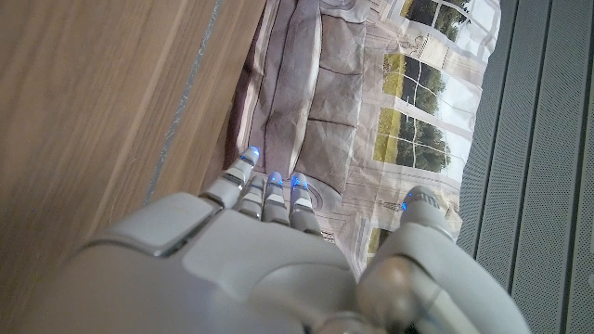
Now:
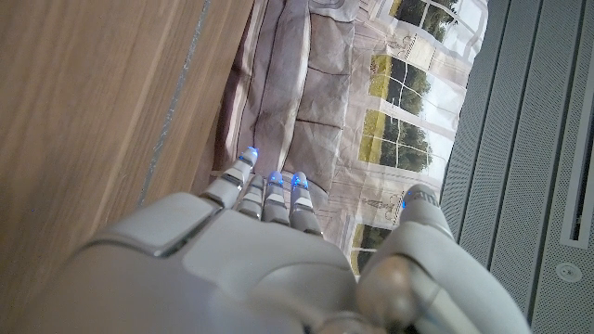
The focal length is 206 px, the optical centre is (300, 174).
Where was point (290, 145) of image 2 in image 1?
[301, 144]
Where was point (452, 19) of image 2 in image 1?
[465, 19]
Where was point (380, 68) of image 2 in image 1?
[393, 66]
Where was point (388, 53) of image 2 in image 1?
[401, 52]
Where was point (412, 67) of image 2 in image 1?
[426, 65]
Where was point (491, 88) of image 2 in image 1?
[502, 92]
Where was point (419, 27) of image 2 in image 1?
[432, 27]
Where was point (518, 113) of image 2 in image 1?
[533, 117]
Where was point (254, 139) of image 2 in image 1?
[265, 139]
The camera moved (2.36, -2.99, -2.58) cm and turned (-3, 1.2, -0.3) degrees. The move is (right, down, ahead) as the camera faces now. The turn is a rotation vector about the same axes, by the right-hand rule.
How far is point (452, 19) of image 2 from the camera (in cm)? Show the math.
Same point in image 1: (465, 19)
Lens distortion: small, but non-square pixels can throw off triangulation
Estimated depth ≈ 73.7 cm
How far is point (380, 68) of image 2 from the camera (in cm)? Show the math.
Same point in image 1: (393, 66)
Lens distortion: small, but non-square pixels can throw off triangulation
Estimated depth ≈ 65.3 cm
